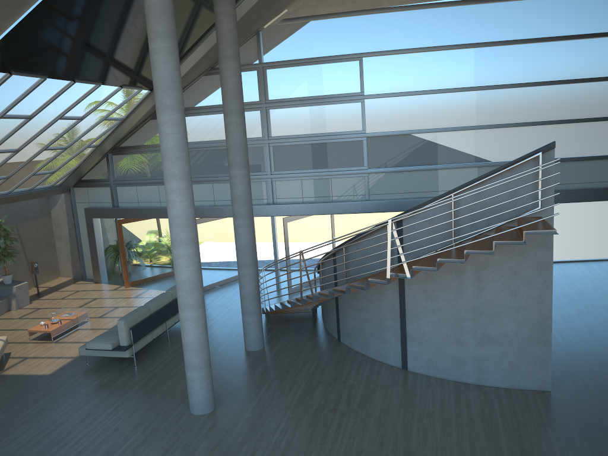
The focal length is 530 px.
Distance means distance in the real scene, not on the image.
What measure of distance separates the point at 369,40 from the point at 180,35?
4454 mm

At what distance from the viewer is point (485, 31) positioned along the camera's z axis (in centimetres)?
1209

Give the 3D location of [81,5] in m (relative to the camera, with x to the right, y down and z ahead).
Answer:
(-3.27, -3.27, 7.73)

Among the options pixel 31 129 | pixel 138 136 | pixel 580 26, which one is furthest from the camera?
pixel 138 136

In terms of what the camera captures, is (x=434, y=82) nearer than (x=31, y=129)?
No

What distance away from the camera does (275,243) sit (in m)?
13.7

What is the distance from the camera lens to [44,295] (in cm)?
1481

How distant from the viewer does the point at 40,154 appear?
12.2 meters

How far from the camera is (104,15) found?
27.2ft

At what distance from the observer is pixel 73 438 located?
7.36m

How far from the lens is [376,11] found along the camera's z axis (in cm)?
1218

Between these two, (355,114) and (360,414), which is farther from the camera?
(355,114)

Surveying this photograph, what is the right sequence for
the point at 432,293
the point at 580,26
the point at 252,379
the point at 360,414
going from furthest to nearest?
the point at 580,26, the point at 252,379, the point at 432,293, the point at 360,414

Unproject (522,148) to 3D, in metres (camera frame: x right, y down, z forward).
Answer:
(5.18, -1.89, 12.47)

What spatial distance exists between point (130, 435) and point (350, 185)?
7.81 meters

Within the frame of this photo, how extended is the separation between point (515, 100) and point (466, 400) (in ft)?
24.9

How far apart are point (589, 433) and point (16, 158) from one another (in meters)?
11.9

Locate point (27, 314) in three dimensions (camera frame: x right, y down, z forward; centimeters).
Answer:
(-691, 217, 1316)

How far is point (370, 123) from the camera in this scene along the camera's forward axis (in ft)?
41.7

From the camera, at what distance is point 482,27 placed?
39.6ft

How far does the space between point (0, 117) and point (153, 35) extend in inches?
172

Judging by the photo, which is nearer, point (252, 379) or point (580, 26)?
point (252, 379)

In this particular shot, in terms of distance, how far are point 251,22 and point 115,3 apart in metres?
4.44
